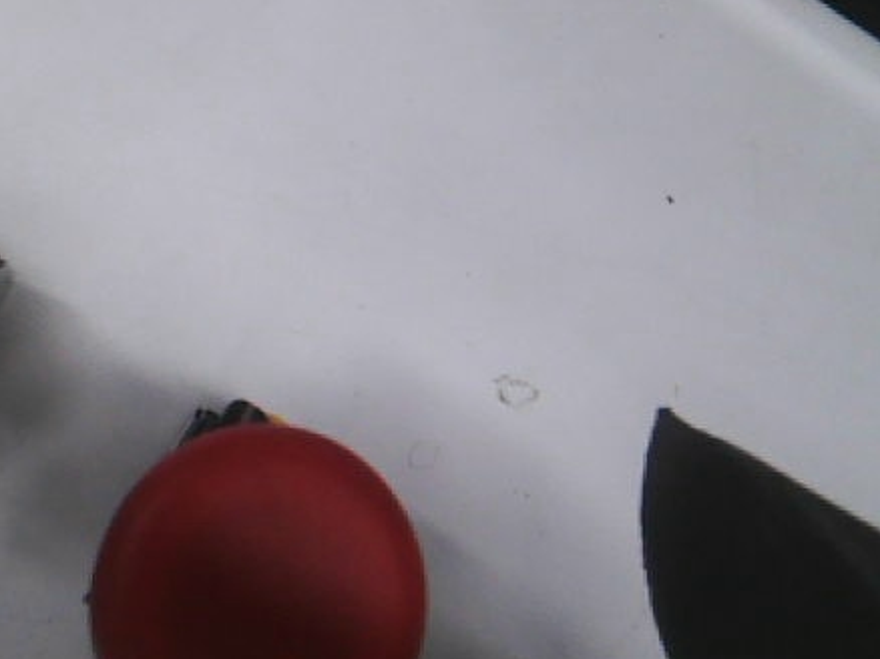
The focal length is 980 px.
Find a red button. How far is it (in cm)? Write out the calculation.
Pixel: (258, 587)
Endpoints: (91, 604), (424, 604)
Apparent span = 424 − 91 = 333 px
Physical span ≈ 3.8 cm
Distance from the camera = focal length × physical span / apparent span = 980 × 3.8 / 333 = 11.2 cm
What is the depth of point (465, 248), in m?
0.202
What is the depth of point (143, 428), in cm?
18.4
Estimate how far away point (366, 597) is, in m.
0.112
